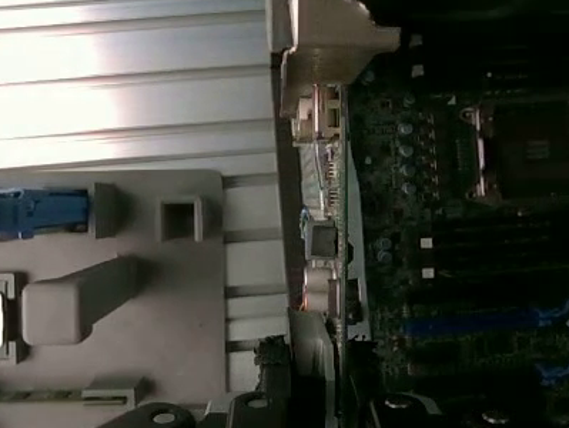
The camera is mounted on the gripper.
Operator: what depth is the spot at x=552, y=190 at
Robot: 15.3 inches.
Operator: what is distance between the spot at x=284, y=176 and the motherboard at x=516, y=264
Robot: 6.8 inches.
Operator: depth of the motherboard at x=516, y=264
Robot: 15.3 inches.
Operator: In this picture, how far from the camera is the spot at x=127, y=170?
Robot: 15.8 inches.
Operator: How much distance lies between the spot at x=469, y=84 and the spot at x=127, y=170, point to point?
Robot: 9.8 inches.
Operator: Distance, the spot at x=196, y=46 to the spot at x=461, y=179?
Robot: 8.3 inches.
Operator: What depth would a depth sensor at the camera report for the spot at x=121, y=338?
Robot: 15.9 inches.
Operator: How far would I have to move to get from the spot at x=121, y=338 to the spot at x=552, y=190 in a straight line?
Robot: 12.7 inches.
